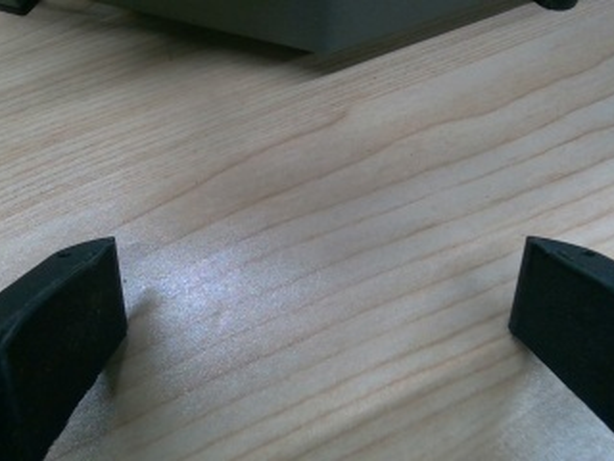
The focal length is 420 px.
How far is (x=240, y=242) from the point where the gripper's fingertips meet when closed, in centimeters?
2.9

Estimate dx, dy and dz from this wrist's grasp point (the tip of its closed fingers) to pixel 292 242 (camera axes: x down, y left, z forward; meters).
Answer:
(-0.004, 0.006, 0.019)

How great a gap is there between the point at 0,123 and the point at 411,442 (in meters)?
0.17

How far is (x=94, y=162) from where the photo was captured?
14.0 centimetres

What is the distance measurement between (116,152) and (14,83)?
0.05 meters

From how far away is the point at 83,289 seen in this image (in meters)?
0.08

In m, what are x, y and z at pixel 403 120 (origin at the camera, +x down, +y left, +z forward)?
(-0.041, -0.035, 0.156)

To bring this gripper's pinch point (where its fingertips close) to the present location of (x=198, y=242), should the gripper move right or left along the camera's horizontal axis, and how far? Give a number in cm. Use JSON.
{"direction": "left", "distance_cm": 3.6}

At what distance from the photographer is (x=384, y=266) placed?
13.2cm

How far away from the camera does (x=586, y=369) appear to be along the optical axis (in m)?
0.08

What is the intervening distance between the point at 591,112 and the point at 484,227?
2.70 inches

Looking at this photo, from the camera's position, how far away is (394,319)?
0.13 meters

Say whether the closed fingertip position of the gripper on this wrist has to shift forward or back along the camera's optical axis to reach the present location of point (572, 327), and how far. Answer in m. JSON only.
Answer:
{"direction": "back", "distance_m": 0.030}

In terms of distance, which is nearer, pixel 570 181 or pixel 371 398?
pixel 371 398

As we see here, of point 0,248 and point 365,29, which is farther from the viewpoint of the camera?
point 365,29

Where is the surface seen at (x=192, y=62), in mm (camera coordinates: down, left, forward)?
(-66, 45, 161)

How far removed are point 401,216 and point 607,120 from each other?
0.296 feet

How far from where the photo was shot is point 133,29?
0.17 meters

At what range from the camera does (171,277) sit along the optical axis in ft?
0.41

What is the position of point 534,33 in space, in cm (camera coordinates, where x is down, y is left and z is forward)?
(-8.2, -9.4, 17.9)

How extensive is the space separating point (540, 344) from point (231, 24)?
13.2 centimetres

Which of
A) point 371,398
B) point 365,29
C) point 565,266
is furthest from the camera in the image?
point 365,29

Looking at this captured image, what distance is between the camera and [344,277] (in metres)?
0.13

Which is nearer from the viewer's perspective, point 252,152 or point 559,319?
point 559,319

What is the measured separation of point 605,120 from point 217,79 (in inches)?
5.73

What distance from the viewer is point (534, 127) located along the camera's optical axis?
6.24 inches

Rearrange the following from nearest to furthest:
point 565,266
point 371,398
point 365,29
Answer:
point 565,266 → point 371,398 → point 365,29
